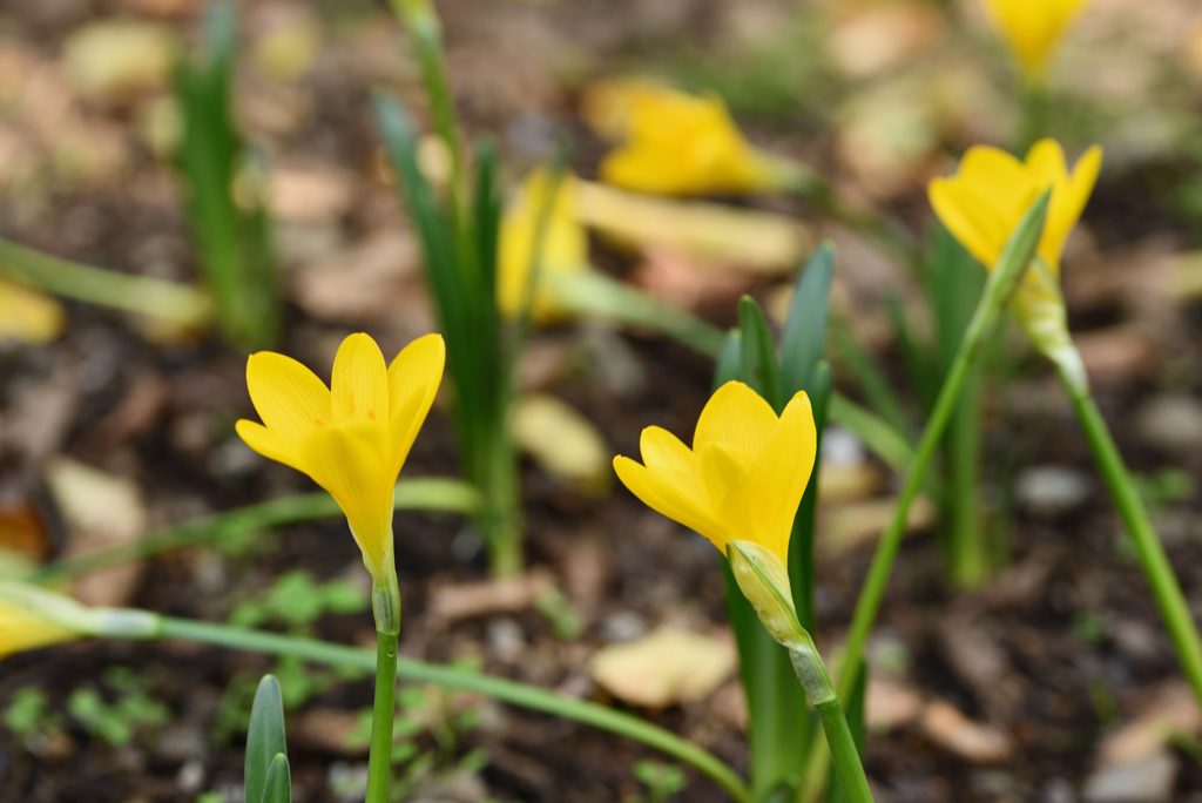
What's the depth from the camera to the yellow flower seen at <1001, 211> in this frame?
Approx. 25.0 centimetres.

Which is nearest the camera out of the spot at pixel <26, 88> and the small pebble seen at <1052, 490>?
The small pebble seen at <1052, 490>.

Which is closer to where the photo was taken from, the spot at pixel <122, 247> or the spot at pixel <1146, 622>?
The spot at pixel <1146, 622>.

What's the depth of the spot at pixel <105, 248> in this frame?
Approx. 47.3 centimetres.

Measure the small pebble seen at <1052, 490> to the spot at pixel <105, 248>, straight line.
Approx. 31.1 centimetres.

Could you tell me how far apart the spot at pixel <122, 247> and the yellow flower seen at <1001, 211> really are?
Approx. 32.3 centimetres.

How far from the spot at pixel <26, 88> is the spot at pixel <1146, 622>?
Approx. 44.6 centimetres.

